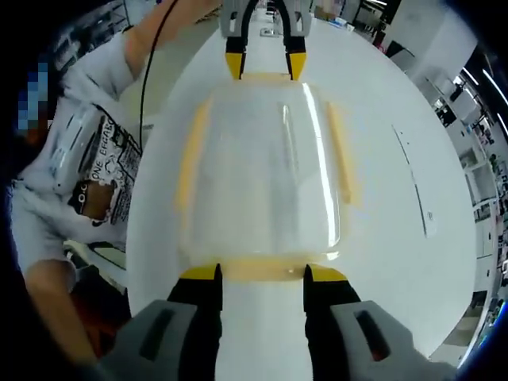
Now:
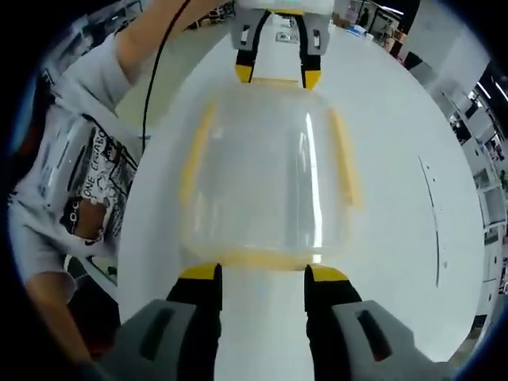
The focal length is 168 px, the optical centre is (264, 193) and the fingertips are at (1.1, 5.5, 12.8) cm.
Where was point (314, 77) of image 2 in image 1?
[300, 62]
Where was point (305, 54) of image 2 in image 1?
[288, 38]
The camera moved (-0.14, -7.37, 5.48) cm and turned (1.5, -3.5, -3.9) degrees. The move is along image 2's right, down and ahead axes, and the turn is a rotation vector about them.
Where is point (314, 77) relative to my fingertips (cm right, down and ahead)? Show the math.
Same point in image 1: (300, 62)
Lens distortion: too large to triangulate
Depth ≈ 16.2 cm
Right of the camera ≈ 6.1 cm
Down from the camera ≈ -14.1 cm
From the fingertips = (right, down, depth) − fingertips = (6.1, -14.1, 16.2) − (1.1, 5.5, 12.8) = (5.0, -19.6, 3.4) cm
Is that point where the fingertips would close? no
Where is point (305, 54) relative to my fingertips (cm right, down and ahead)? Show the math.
Same point in image 1: (288, 38)
Lens distortion: too large to triangulate
Depth ≈ 13.5 cm
Right of the camera ≈ 4.6 cm
Down from the camera ≈ -15.4 cm
From the fingertips = (right, down, depth) − fingertips = (4.6, -15.4, 13.5) − (1.1, 5.5, 12.8) = (3.5, -20.9, 0.7) cm
Is that point where the fingertips would close? no
